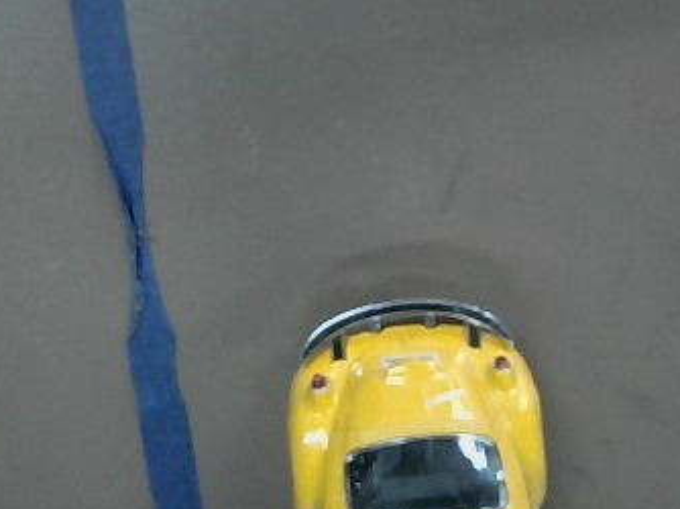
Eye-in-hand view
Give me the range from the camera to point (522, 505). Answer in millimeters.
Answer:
161 mm.
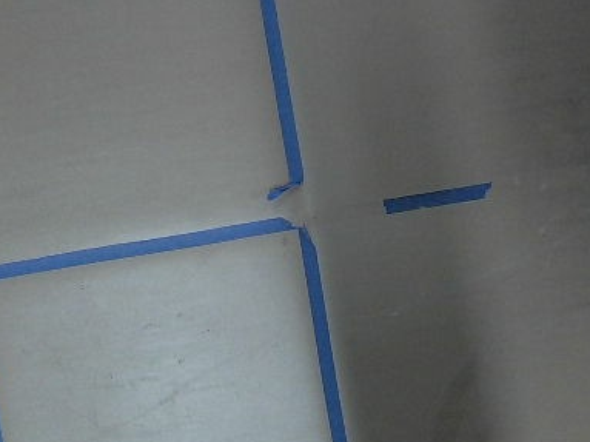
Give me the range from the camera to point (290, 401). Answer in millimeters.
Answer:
505 mm.
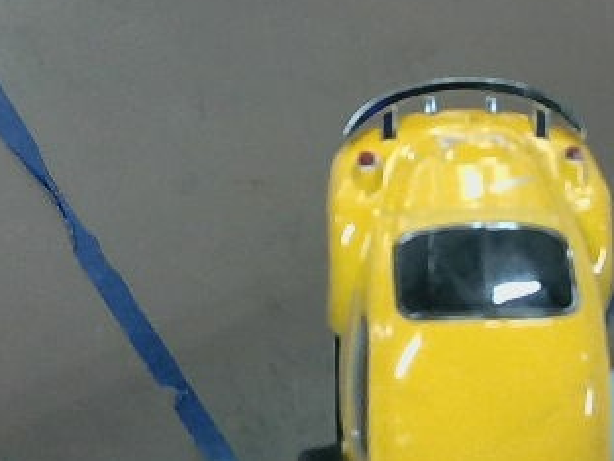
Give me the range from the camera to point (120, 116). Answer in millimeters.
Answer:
345 mm.
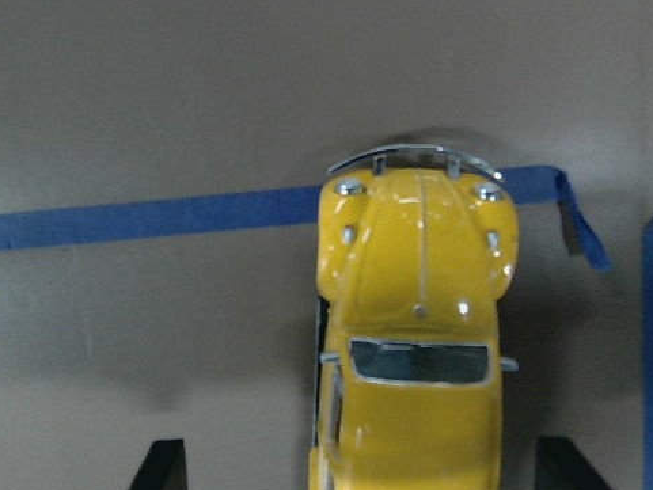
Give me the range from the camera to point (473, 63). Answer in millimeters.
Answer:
165 mm.
